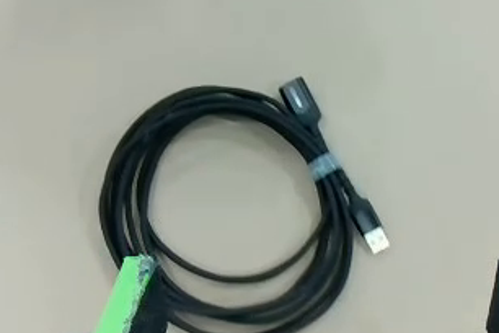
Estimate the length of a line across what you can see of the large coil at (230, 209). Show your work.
True size ≈ 16.4 cm
Edge pixels: (168, 96), (296, 330)
Apparent size = √((296 − 168)² + (330 − 96)²) = 267 px
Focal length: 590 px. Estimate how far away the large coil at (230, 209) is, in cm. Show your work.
Depth = focal length × true size ÷ apparent size = 590 × 16.4 ÷ 267 = 36.2 cm
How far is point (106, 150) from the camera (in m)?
0.357
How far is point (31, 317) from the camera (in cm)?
31.6
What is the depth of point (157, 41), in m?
0.386
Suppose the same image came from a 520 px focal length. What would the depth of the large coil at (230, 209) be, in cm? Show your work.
Depth = focal length × true size ÷ apparent size = 520 × 16.4 ÷ 267 = 31.9 cm
